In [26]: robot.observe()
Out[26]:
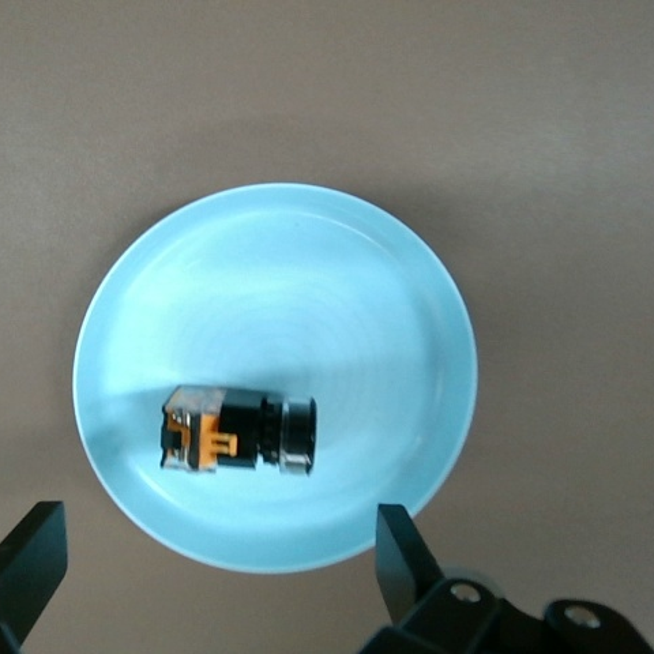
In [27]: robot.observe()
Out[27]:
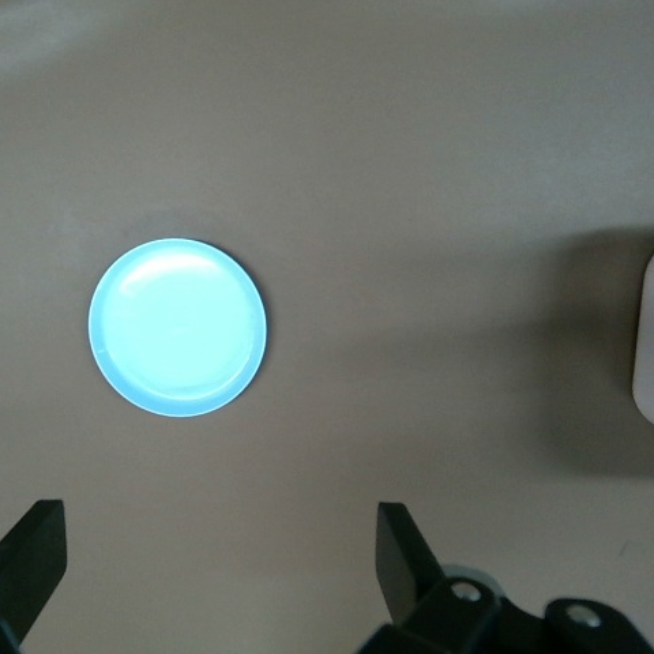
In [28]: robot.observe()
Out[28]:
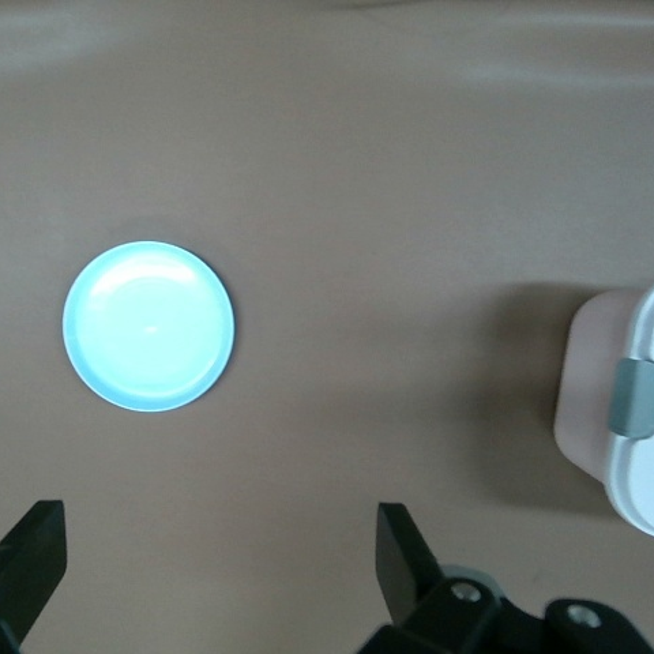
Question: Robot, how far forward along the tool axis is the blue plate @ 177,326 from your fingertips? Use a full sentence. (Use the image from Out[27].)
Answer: The axial distance from the jaws to the blue plate @ 177,326 is 39.9cm.

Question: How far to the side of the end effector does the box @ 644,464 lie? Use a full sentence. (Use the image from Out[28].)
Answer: Measured left/right from the fingertips, the box @ 644,464 sits 33.8cm right.

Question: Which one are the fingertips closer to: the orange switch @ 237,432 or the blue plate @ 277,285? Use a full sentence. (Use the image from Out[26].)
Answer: Looking at the orange switch @ 237,432 and the blue plate @ 277,285, the one closer to the robot's fingers is the orange switch.

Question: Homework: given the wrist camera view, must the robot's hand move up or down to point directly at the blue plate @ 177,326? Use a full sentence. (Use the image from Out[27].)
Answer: Pointing the TCP at the blue plate @ 177,326 means moving it in the image up.

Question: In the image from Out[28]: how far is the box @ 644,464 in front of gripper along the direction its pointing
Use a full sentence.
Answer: The fingertips would draw even with the box @ 644,464 after a forward move of 27.0cm.

